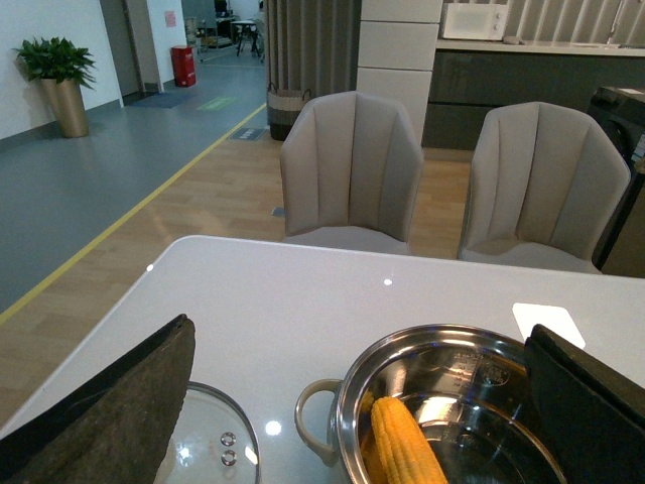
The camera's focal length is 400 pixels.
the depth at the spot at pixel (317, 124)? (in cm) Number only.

140.2

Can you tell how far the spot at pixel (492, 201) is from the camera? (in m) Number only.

1.346

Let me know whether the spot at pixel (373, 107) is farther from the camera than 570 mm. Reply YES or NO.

YES

